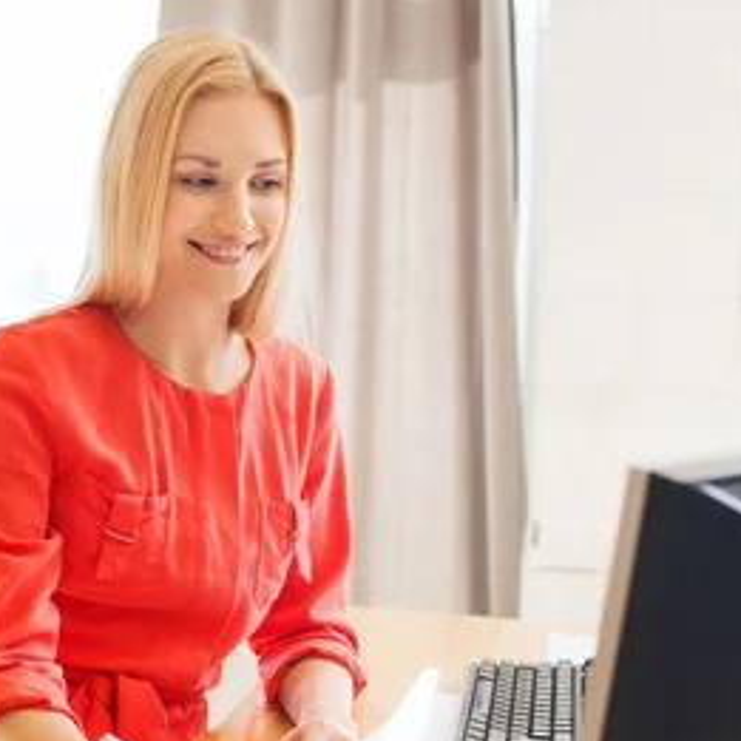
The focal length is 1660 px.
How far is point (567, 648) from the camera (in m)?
1.725
